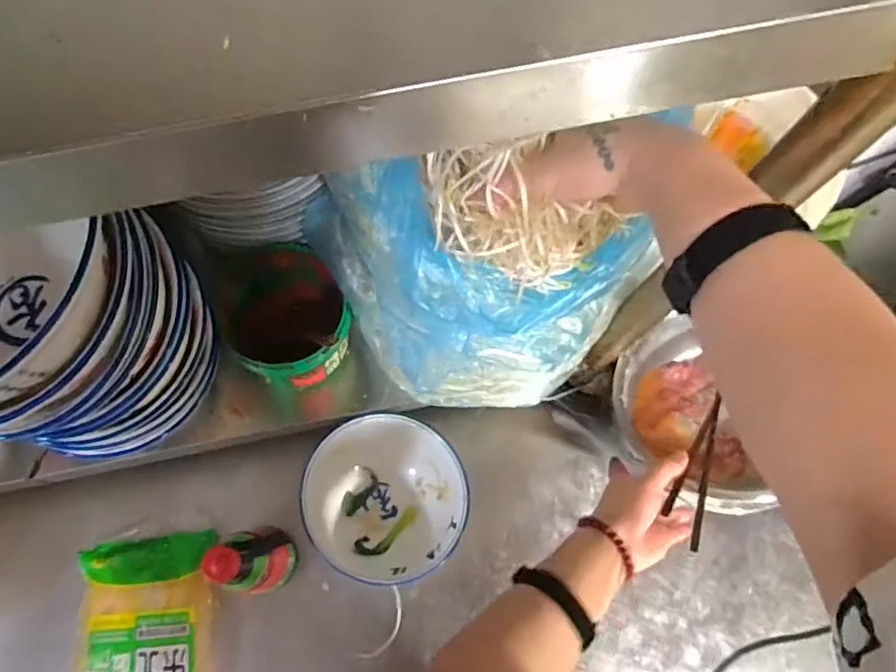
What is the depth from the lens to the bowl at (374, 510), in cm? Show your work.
Edges: (384, 413), (384, 586)
Physical size parallel to the image plane ≈ 19.9 cm
Apparent size = 586 - 413 = 173 px
Focal length ≈ 560 px
Distance = focal length * physical size / apparent size = 560 * 19.9 / 173 = 64.4 cm
